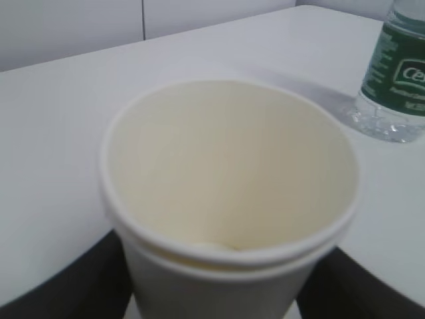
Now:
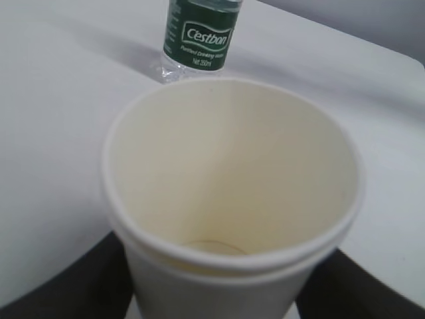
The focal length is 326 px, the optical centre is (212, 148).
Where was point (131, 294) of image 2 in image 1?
on the gripper
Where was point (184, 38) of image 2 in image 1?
[398, 78]
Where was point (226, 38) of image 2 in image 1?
out of view
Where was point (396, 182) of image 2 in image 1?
out of view
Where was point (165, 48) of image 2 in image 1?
[365, 91]
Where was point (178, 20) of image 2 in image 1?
[391, 59]
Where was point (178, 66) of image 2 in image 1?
[383, 110]
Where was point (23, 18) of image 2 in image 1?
[213, 66]
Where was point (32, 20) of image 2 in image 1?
[221, 67]
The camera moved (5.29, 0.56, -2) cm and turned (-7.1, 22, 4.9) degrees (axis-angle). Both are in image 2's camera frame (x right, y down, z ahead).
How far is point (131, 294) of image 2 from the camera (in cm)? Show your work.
Match in image 1: it moves with the camera, so can't triangulate
Depth by eye ≈ 10.9 cm
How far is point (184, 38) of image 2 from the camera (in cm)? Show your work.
Match in image 1: (398, 78)
Lens distortion: small
Corrected for the turn = (398, 78) rotated by (7.1, -22, -4.9) degrees = (252, 36)
Shift in x = 252 - 184 = 68 px
Pixels from centre = 252 - 212 = 40 px
Depth = (focal length × move right - pixels from centre × move ahead) / shift = (326 × 5.29 - 40 × (-2)) / 68 = (1724.54 - (-80)) / 68 = 1804.54 / 68 = 26.5 cm
